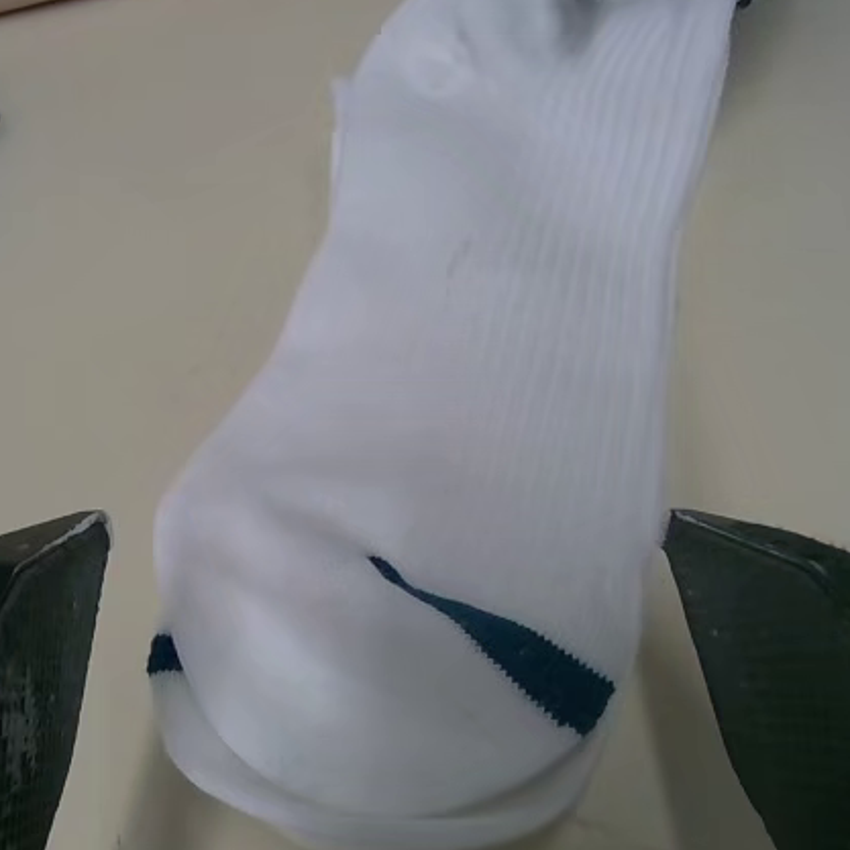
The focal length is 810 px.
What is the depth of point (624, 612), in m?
0.11
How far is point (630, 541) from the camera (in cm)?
12.0
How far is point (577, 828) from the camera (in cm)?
10.3
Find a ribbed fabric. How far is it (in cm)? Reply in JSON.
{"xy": [449, 427], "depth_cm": 14.4}
